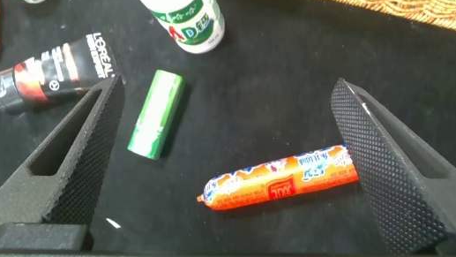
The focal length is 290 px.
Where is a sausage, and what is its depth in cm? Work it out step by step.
Location: (279, 179)
Endpoints: (271, 162), (280, 198)
Apparent size = √((280 − 271)² + (198 − 162)²) = 37 px
Physical size ≈ 2.9 cm
Distance = focal length × physical size ÷ apparent size = 290 × 2.9 ÷ 37 = 22.7 cm
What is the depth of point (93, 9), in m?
0.339
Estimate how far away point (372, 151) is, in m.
0.094
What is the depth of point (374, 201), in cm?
9.3
